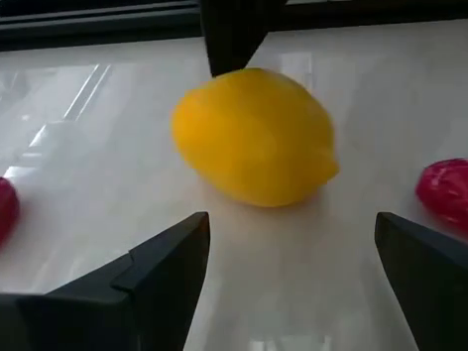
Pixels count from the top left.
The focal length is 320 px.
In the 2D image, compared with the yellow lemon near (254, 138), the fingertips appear lower.
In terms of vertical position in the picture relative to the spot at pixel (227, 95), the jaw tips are further down.
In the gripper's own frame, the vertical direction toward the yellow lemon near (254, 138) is up.
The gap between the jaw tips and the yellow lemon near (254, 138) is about 0.035 meters.
